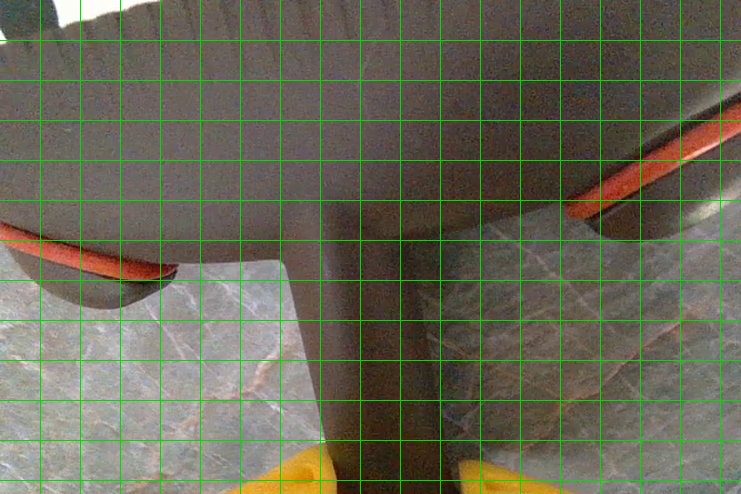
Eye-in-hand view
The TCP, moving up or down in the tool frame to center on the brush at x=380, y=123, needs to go 7 cm up.
